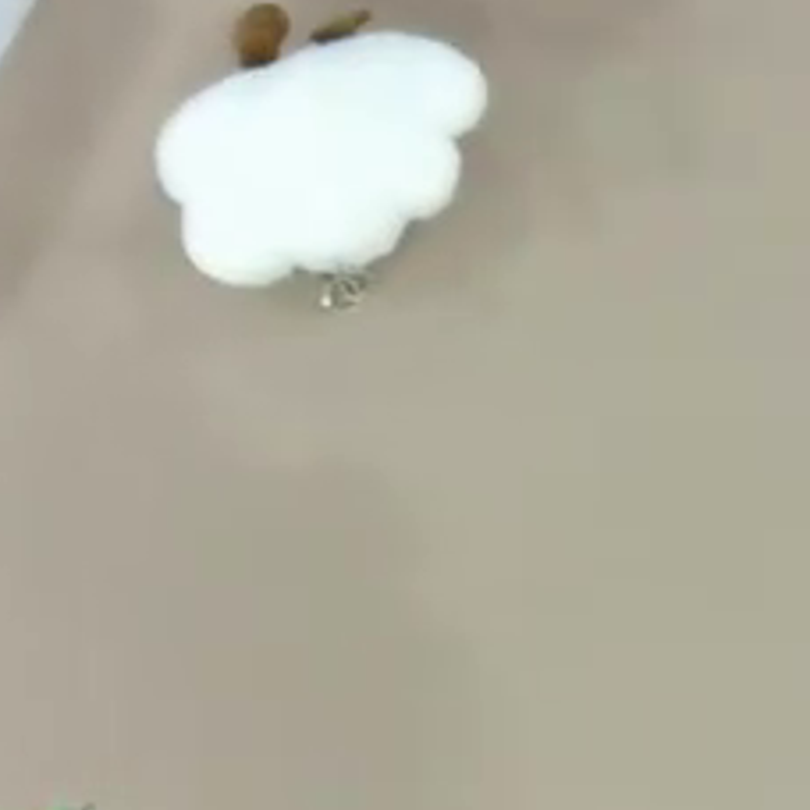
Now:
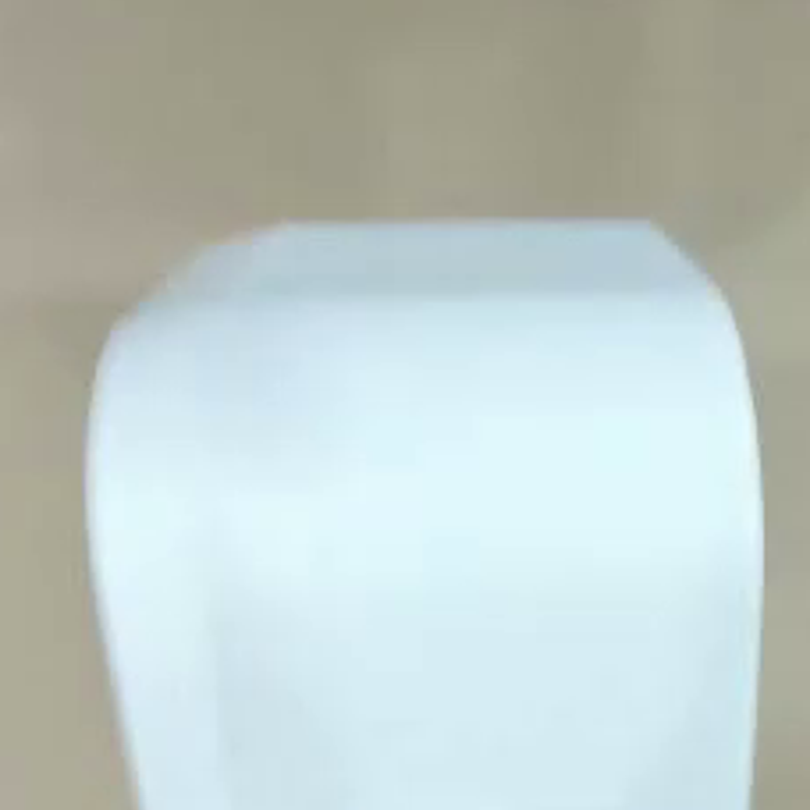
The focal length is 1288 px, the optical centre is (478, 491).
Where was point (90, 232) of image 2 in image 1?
out of view
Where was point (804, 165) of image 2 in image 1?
out of view
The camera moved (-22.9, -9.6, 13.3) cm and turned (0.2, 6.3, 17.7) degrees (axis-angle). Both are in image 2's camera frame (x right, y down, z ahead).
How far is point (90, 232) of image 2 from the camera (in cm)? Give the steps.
Same point in image 1: out of view, so can't triangulate
Depth ≈ 25.4 cm
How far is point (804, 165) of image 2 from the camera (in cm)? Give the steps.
Same point in image 1: out of view, so can't triangulate
Depth ≈ 26.0 cm
